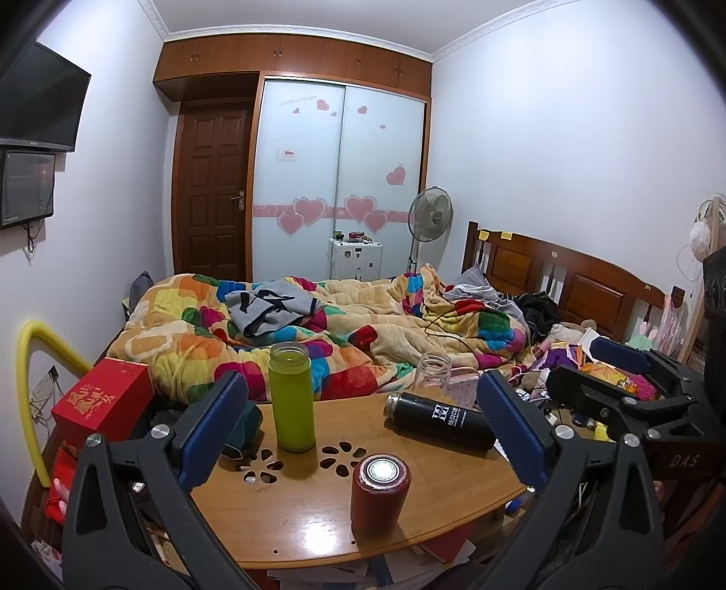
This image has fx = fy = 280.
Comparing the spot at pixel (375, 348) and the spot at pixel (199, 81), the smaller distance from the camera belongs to the spot at pixel (375, 348).
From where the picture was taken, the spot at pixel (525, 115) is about one hundred twenty-four centimetres away.
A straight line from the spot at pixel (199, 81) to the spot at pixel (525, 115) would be two hundred fifty-nine centimetres long.
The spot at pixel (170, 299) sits ninety-four centimetres from the camera.
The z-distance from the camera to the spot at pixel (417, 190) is two hundred forty-six centimetres.
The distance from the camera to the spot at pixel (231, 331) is ninety-three centimetres.
